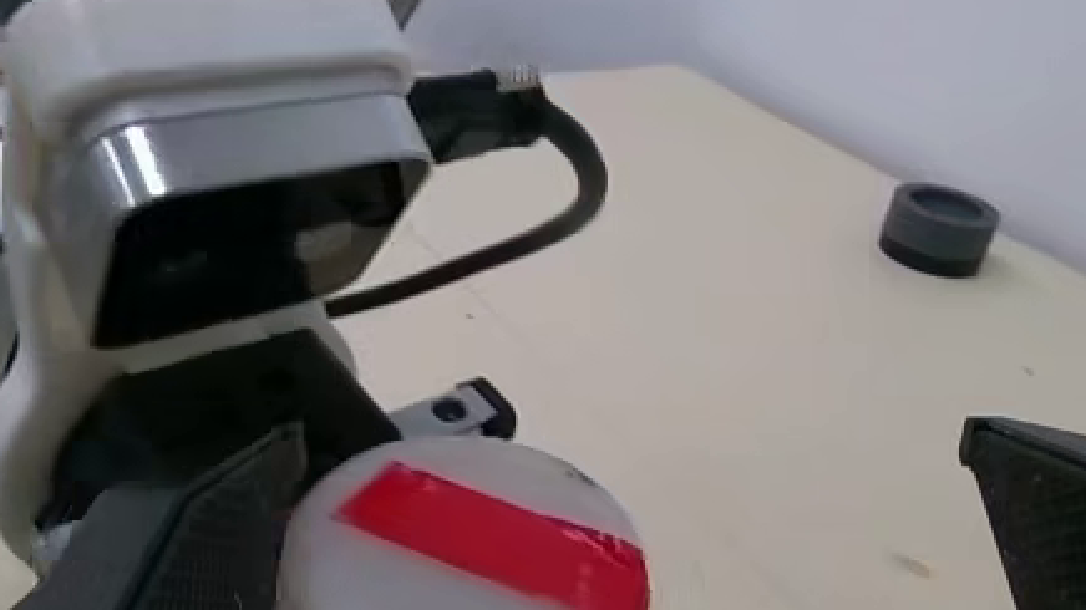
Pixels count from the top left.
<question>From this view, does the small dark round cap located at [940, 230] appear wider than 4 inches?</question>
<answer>nope</answer>
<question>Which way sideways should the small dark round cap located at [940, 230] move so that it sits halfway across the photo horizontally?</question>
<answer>left</answer>
